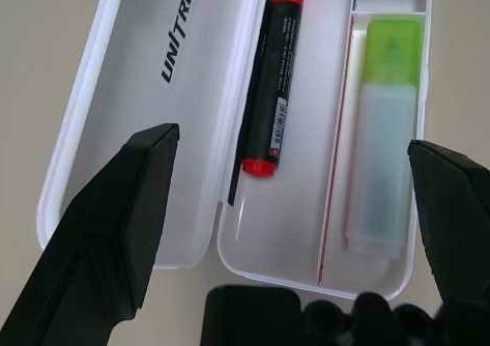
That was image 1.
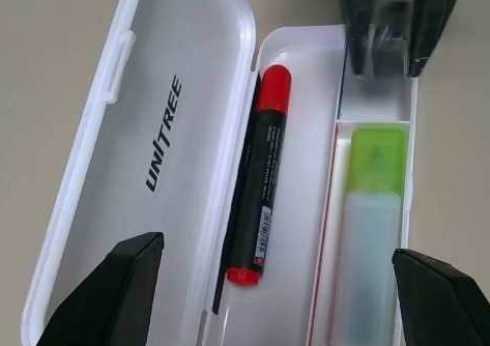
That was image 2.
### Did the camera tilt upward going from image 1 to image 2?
Yes.

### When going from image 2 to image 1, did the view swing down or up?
Down.

